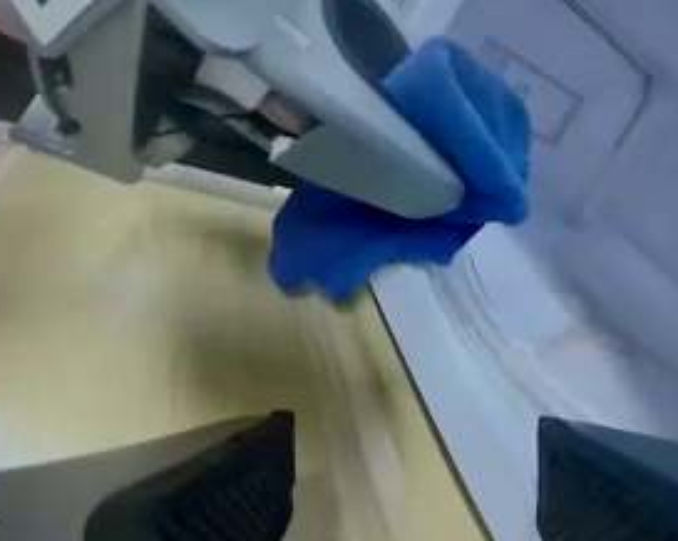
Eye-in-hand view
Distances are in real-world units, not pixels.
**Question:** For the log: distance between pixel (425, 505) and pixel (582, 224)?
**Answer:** 31.2 centimeters.

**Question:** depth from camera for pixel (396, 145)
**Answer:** 12.2 centimeters.

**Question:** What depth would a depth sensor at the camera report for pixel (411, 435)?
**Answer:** 16.6 centimeters.

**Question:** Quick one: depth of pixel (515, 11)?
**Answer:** 19.8 centimeters.

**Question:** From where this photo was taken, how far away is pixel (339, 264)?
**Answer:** 17.8 centimeters.

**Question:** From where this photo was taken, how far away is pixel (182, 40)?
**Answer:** 10.1 centimeters.

